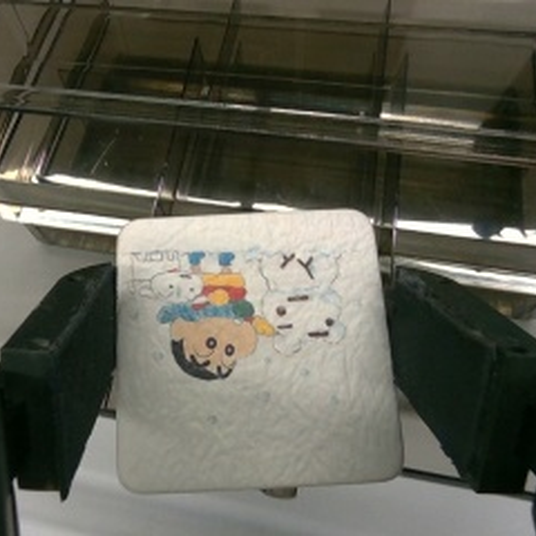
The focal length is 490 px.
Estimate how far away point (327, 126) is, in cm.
13.6
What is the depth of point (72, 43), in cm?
22.5
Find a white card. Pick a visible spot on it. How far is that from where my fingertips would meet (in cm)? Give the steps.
Where the fingertips would meet: at (249, 295), depth ≈ 11.2 cm
White card: at (255, 396), depth ≈ 8.9 cm
Ahead = object depth - fingertip depth = 8.9 - 11.2 = -2.3 cm
Right of the fingertips ≈ -0.1 cm
Down from the fingertips ≈ 1.7 cm
Total distance = sqrt(ahead^2 + right^2 + down^2) = sqrt((-2.3)^2 + (-0.1)^2 + 1.7^2) = 2.9 cm
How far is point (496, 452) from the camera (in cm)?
6.9
